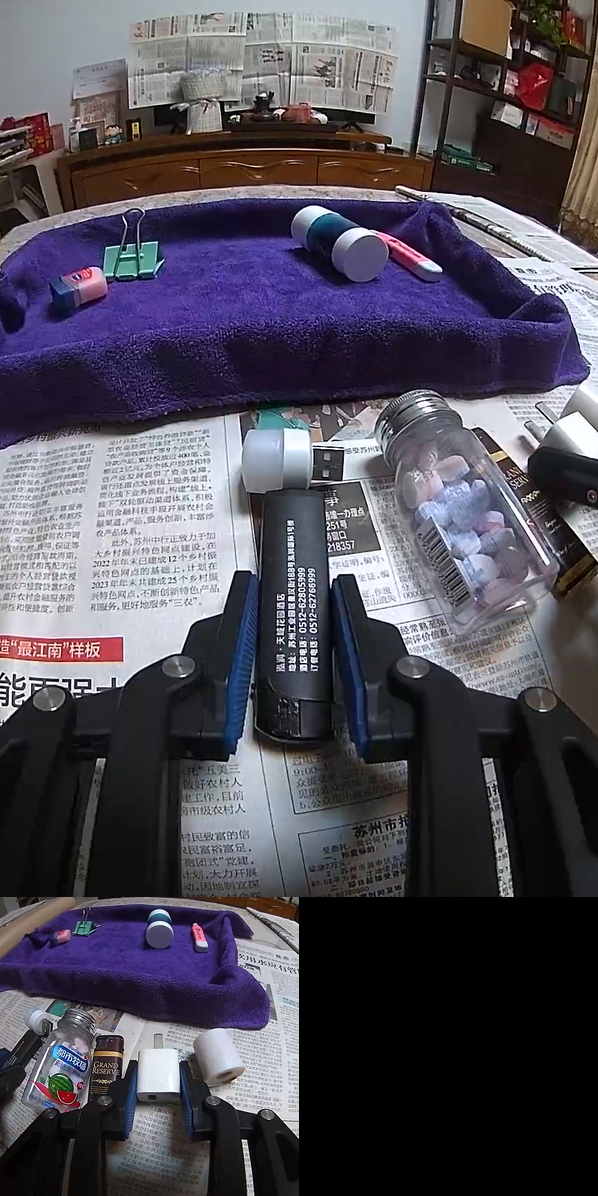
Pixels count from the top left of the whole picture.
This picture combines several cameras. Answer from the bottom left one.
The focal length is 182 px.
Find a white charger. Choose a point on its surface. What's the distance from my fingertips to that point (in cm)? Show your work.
Where the fingertips would meet: at (160, 1070), depth ≈ 12.9 cm
White charger: at (158, 1075), depth ≈ 10.0 cm
Ahead = object depth - fingertip depth = 10.0 - 12.9 = -2.9 cm
Right of the fingertips ≈ -0.1 cm
Down from the fingertips ≈ -0.6 cm
Straight-line distance = sqrt(ahead^2 + right^2 + down^2) = sqrt((-2.9)^2 + (-0.1)^2 + (-0.6)^2) = 3.0 cm
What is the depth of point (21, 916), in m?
0.37
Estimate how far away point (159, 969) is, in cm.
19.8
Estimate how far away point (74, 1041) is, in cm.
11.7
